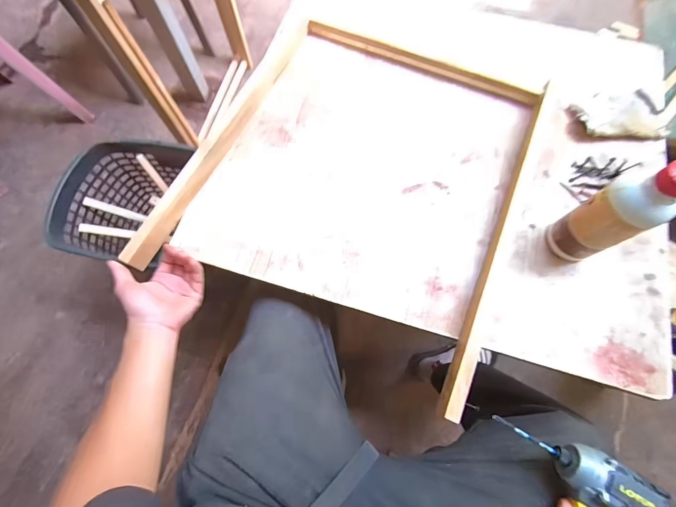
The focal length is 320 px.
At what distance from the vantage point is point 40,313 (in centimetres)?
105.9

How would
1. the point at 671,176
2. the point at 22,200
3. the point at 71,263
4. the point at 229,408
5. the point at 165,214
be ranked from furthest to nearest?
the point at 22,200
the point at 71,263
the point at 165,214
the point at 229,408
the point at 671,176

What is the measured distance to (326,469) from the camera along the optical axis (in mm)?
416

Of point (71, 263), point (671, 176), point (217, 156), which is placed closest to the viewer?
point (671, 176)

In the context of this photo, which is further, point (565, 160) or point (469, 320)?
point (565, 160)

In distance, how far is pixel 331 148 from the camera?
58.0 cm

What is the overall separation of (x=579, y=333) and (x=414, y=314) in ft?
0.789

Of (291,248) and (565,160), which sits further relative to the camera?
(565,160)

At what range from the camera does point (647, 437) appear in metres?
0.949

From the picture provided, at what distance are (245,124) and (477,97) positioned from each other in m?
0.431

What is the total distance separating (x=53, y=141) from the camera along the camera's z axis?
1306 mm

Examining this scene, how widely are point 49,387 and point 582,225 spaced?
141.9cm

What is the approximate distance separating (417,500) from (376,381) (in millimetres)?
615

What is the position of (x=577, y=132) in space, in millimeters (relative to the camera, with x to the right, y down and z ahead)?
(427, -215, 583)

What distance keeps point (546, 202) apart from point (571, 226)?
0.083 metres

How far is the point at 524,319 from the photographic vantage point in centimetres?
47.4

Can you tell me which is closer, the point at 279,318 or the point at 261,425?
the point at 261,425

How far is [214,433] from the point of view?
0.439 metres

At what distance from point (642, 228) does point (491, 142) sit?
269 mm

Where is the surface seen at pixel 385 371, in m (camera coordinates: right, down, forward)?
(0.149, 0.369, 1.002)

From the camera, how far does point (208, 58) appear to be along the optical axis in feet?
4.764

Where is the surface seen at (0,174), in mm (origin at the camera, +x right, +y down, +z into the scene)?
(-1305, -303, 1226)

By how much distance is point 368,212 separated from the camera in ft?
1.742
